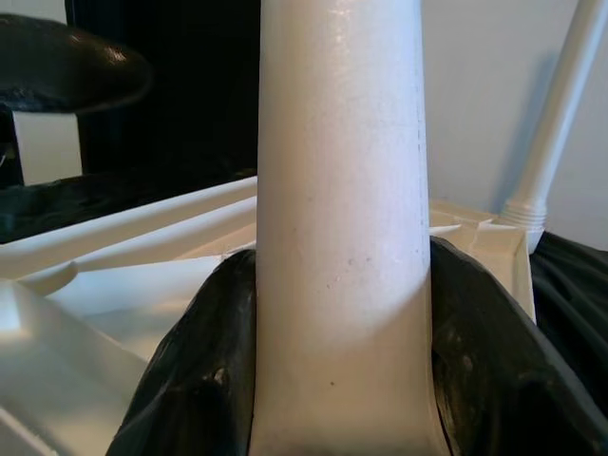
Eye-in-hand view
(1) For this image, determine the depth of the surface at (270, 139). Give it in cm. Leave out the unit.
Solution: 7.6
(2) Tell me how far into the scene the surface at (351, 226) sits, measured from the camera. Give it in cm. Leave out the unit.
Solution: 7.0
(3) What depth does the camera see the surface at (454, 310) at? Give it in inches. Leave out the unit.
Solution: 2.6
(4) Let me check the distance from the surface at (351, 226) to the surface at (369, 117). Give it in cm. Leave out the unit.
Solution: 2.1
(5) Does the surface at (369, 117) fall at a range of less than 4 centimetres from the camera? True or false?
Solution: false
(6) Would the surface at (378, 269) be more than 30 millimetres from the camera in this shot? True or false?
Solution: true
